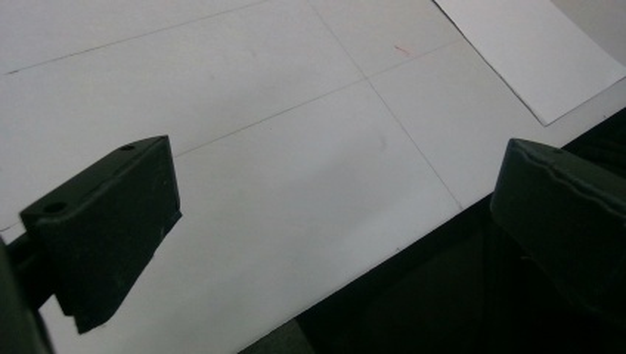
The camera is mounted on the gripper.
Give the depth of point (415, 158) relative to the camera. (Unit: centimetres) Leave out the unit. 20.2
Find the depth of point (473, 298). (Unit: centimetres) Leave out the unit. 17.3
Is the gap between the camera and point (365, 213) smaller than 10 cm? Nope
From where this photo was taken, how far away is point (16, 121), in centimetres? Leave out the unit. 17.3
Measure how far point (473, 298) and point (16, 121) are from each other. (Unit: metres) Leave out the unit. 0.266
